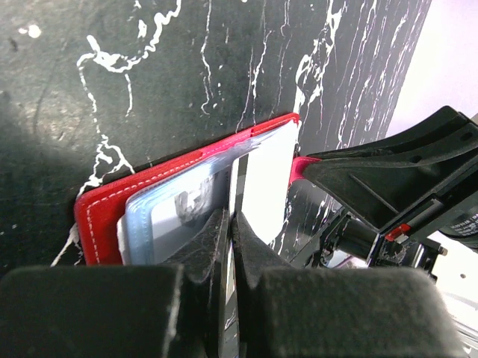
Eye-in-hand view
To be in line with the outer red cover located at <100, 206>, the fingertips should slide 1.7 in left.
